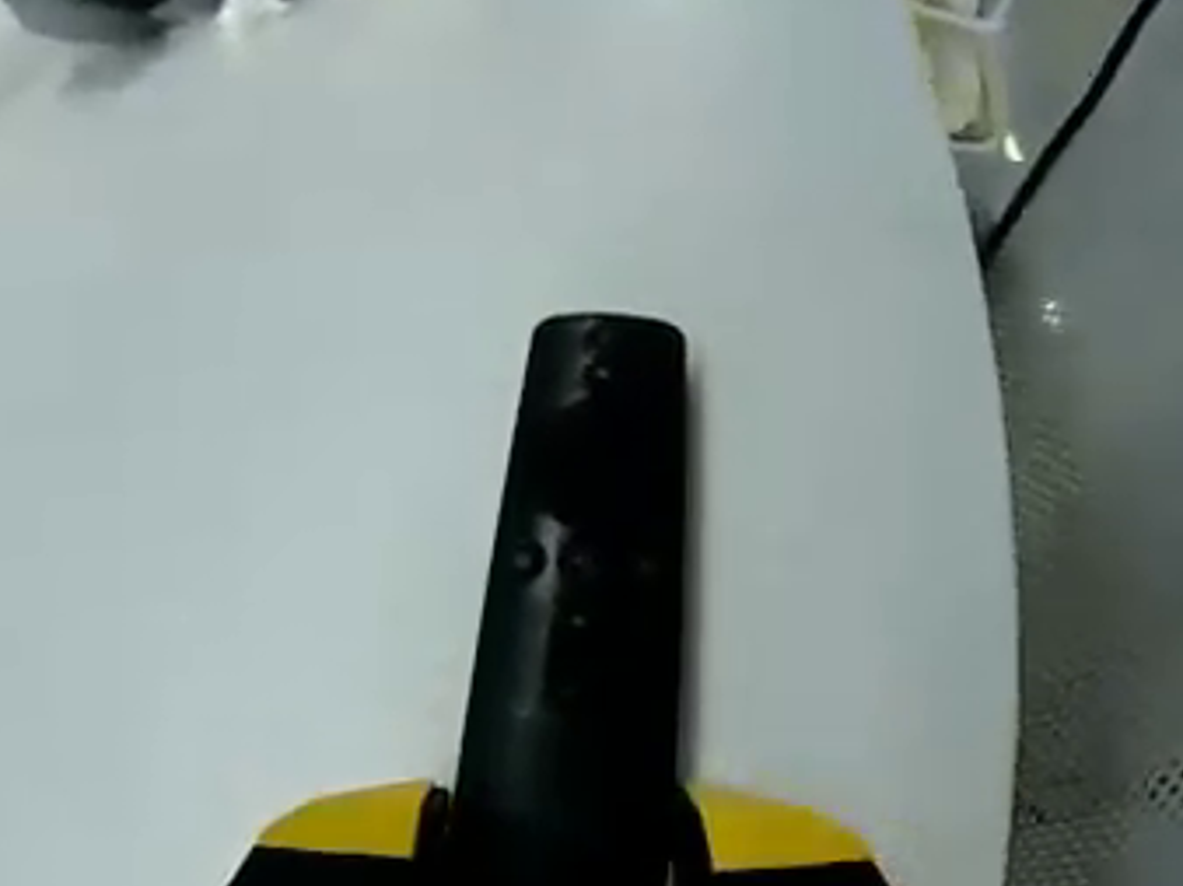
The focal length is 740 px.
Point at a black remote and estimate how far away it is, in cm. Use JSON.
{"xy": [568, 779], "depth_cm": 10.4}
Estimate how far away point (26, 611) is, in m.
0.15
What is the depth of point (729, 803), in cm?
9.5
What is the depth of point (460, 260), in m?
0.22
